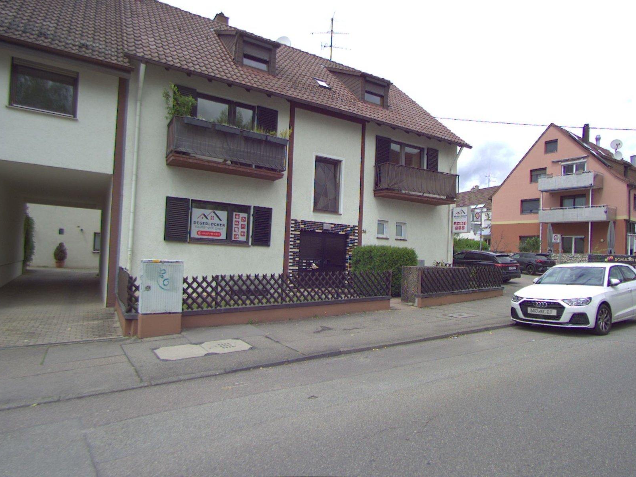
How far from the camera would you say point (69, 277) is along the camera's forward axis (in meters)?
16.7

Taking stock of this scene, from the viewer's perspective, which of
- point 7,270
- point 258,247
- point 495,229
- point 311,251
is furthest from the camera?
point 495,229

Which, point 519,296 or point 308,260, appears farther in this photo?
point 308,260

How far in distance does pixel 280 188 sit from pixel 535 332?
8573mm

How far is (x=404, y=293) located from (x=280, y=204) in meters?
5.01

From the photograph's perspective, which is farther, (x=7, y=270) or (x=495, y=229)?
(x=495, y=229)

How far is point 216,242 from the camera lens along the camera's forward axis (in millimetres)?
12252

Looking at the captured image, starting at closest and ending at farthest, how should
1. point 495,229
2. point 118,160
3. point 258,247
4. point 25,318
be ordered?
point 25,318, point 118,160, point 258,247, point 495,229

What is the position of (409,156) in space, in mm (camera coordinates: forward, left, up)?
(17559, -4082, 3532)

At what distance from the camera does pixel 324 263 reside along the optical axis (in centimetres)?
1459

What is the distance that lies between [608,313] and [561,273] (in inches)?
80.1

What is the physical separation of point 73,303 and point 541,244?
3836cm

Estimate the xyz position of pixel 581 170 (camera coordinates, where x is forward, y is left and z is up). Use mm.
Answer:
(32952, -21880, 5414)

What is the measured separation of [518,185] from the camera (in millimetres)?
39286

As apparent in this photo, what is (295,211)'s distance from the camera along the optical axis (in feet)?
44.9

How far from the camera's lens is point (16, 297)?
1137 centimetres

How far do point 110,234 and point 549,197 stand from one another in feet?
124

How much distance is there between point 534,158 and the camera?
38.1 metres

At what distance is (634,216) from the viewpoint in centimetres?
3406

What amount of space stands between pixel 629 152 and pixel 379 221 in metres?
46.0

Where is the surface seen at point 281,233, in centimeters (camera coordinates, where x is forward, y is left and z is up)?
(1342, 126, 16)

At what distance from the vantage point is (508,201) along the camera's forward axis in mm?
39937

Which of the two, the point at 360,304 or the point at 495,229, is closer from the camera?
the point at 360,304
